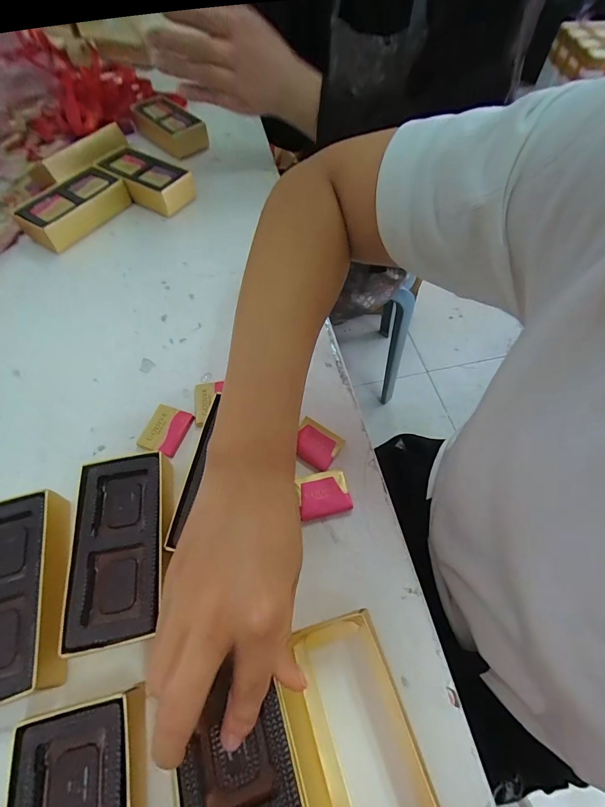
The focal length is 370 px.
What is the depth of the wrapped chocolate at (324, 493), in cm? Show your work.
Edges: (299, 508), (351, 496)
True size ≈ 4.0 cm
Size in pixels = √((351 − 299)² + (508 − 496)²) = 53 px
Depth = focal length × true size / size in pixels = 370 × 4.0 / 53 = 27.9 cm
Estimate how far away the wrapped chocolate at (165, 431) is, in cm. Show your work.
Edges: (175, 408), (151, 451)
True size ≈ 4.1 cm
Size in pixels = √((175 − 151)² + (451 − 408)²) = 49 px
Depth = focal length × true size / size in pixels = 370 × 4.1 / 49 = 31.0 cm
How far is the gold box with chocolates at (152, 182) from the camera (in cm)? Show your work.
Edges: (102, 159), (192, 201)
True size ≈ 12.6 cm
Size in pixels = √((192 − 102)² + (201 − 159)²) = 99 px
Depth = focal length × true size / size in pixels = 370 × 12.6 / 99 = 47.1 cm
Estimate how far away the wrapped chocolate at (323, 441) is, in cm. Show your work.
Edges: (300, 424), (341, 449)
True size ≈ 3.8 cm
Size in pixels = √((341 − 300)² + (449 − 424)²) = 48 px
Depth = focal length × true size / size in pixels = 370 × 3.8 / 48 = 29.3 cm
